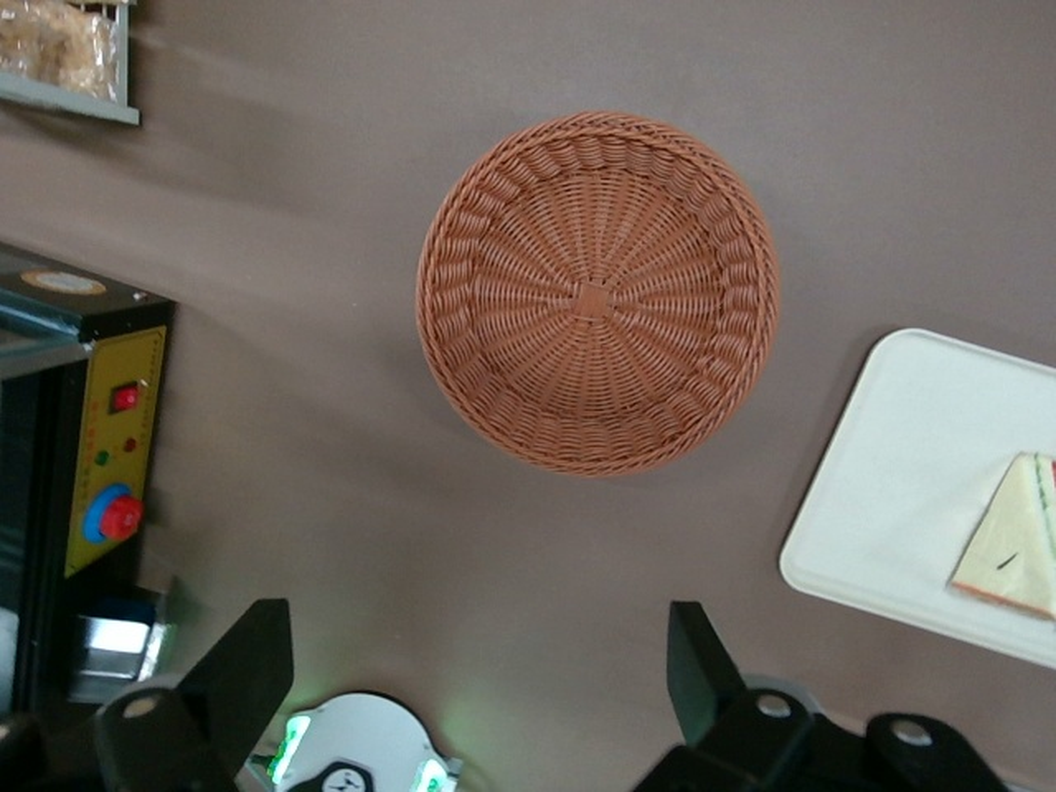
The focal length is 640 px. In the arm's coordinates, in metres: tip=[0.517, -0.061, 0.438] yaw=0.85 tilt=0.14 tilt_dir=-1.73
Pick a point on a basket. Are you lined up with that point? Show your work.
Basket: pixel (598, 292)
Spot straight below the gripper: (570, 351)
Offset right in the picture ≈ 0.023 m
Offset up in the picture ≈ 0.052 m
Picture right, in the arm's axes = (cos(yaw), sin(yaw)) = (cos(0.85), sin(0.85)) = (0.660, 0.751)
Picture up, in the arm's axes = (-sin(yaw), cos(yaw)) = (-0.751, 0.660)
Move = offset right × picture right + offset up × picture up = 0.023 × (0.660, 0.751) + 0.052 × (-0.751, 0.660) = (-0.024, 0.052) m
Target = tip + move = (0.517, -0.061) + (-0.024, 0.052) = (0.493, -0.009) m
Length of the move = √((-0.024)² + 0.052²) = 0.057 m
Lined up (within 0.02 m)? 0.057 ≥ 0.02, so no
